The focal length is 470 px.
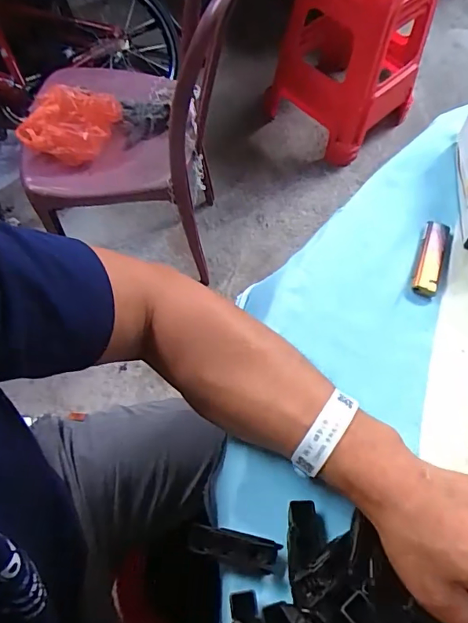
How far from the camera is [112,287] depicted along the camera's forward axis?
35.0cm

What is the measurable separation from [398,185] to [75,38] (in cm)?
157.8

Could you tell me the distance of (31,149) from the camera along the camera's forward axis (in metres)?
1.019

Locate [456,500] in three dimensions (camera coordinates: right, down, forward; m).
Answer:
(0.140, 0.119, 0.296)

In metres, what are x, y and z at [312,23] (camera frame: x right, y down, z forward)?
(0.267, -0.975, 1.592)

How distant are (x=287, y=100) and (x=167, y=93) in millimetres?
682

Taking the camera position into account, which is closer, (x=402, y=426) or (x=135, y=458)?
(x=402, y=426)

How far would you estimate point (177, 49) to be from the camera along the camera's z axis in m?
1.865

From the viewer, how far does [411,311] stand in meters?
0.431

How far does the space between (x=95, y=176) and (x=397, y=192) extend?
0.732 metres

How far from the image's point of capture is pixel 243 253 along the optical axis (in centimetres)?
151.5

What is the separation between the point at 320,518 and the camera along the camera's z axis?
0.356 meters

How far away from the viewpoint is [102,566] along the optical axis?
642mm

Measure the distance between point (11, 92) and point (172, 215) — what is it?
2.070 ft

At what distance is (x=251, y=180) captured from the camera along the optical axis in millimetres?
1568

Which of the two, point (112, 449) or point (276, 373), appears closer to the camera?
point (276, 373)

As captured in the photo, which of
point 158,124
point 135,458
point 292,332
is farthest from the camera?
point 158,124

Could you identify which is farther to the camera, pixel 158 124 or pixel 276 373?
pixel 158 124

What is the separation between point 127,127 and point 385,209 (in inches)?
32.22

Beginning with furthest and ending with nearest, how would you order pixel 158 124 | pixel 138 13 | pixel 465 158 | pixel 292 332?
1. pixel 138 13
2. pixel 158 124
3. pixel 465 158
4. pixel 292 332

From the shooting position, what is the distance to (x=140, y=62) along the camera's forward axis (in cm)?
170.6

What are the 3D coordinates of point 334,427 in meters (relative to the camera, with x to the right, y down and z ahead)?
(0.071, 0.081, 0.330)

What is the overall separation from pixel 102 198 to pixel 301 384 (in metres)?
0.808
